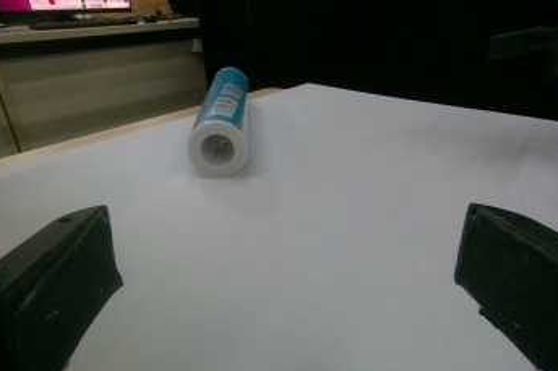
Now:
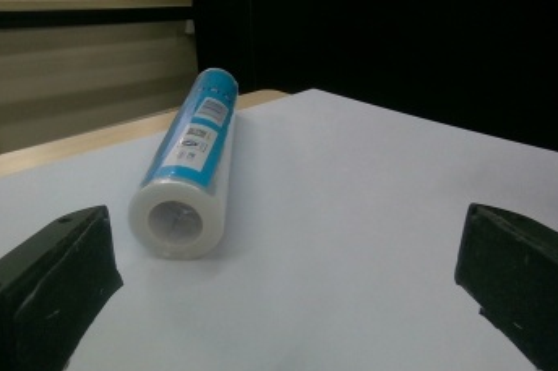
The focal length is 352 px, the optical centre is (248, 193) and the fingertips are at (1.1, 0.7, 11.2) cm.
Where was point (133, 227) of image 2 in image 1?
[190, 155]
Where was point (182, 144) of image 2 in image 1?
[216, 105]
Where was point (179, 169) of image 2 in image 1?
[218, 116]
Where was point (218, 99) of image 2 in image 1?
[235, 85]
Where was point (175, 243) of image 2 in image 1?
[217, 166]
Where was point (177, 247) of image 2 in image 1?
[219, 168]
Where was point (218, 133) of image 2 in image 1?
[238, 103]
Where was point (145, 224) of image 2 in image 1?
[198, 152]
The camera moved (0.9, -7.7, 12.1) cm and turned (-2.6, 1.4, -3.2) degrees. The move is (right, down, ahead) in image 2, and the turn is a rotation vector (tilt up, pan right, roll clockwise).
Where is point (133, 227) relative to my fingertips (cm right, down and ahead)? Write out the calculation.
Same point in image 1: (190, 155)
Lens distortion: small
Corrected for the turn = (190, 155) rotated by (2.6, -1.4, 3.2) degrees = (183, 135)
Shift in y = 135 − 227 = -92 px
Pixels from centre = 135 − 193 = -58 px
Depth = (focal length × move down − pixels from centre × move ahead) / shift = (352 × (-7.7) − (-58) × 12.1) / (-92) = (-2710.4 − (-701.8)) / (-92) = -2008.6 / (-92) = 21.8 cm
Right of the camera = (x − centre x) × depth / focal length = (133 − 248) × 21.8 / 352 = -7.1 cm
Down from the camera = (y − centre y) × depth / focal length = (227 − 193) × 21.8 / 352 = 2.1 cm
From the fingertips = (right, down, depth) − fingertips = (-7.1, 2.1, 21.8) − (1.1, 0.7, 11.2) = (-8.2, 1.4, 10.6) cm
Between the fingers? no
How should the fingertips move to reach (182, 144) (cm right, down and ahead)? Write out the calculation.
Same point in image 1: (216, 105)
Lens distortion: small
Corrected for the turn = (216, 105) rotated by (2.6, -1.4, 3.2) degrees = (212, 86)
Shift in y = 86 − 144 = -58 px
Pixels from centre = 86 − 193 = -107 px
Depth = (focal length × move down − pixels from centre × move ahead) / shift = (352 × (-7.7) − (-107) × 12.1) / (-58) = (-2710.4 − (-1294.7)) / (-58) = -1415.7 / (-58) = 24.4 cm
Right of the camera = (x − centre x) × depth / focal length = (182 − 248) × 24.4 / 352 = -4.6 cm
Down from the camera = (y − centre y) × depth / focal length = (144 − 193) × 24.4 / 352 = -3.4 cm
From the fingertips = (right, down, depth) − fingertips = (-4.6, -3.4, 24.4) − (1.1, 0.7, 11.2) = (-5.7, -4.1, 13.2) cm
Between the fingers? no
